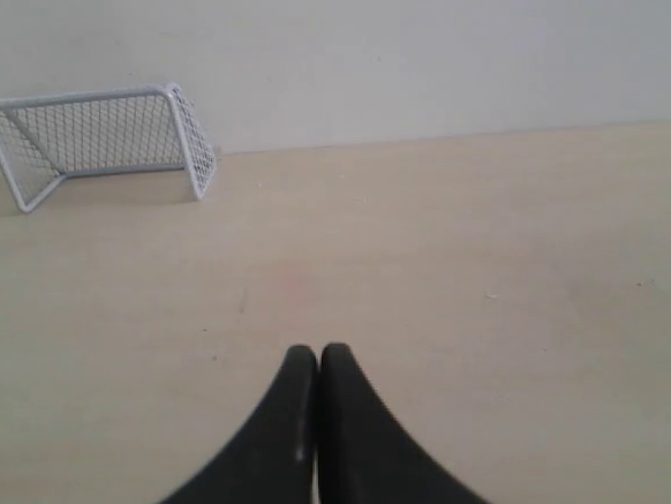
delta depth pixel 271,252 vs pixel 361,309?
Estimated 3.2 inches.
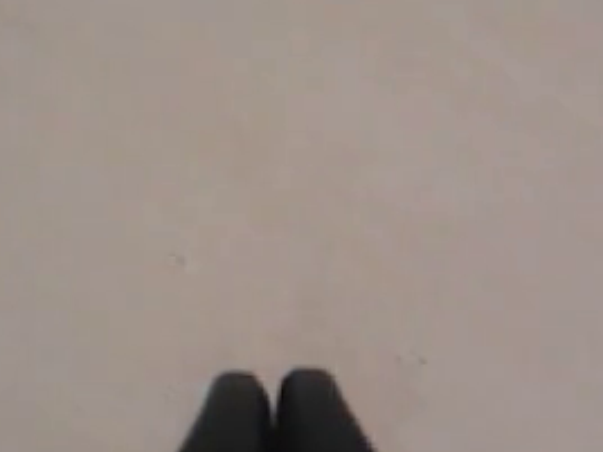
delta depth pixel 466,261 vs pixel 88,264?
Estimated 3.1 inches.
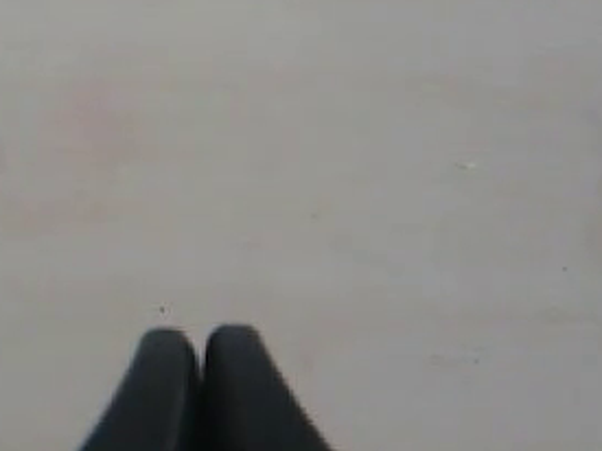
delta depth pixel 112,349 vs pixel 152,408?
Estimated 10.2 inches.
